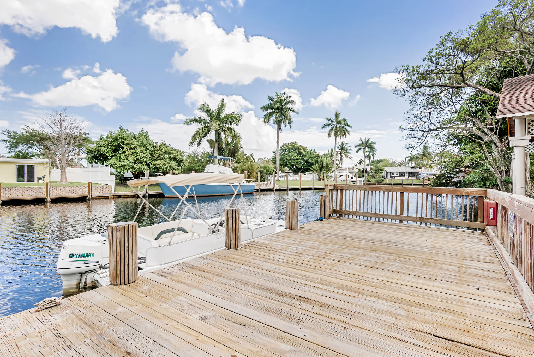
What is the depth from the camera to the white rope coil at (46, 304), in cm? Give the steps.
Opposite edges: (35, 305), (61, 296)
True size across the view ≈ 30.7 cm
Apparent size = √((61 − 35)² + (305 − 296)²) = 28 px
Focal length ≈ 240 px
Distance from the camera = focal length × true size ÷ apparent size = 240 × 30.7 ÷ 28 = 263.1 cm
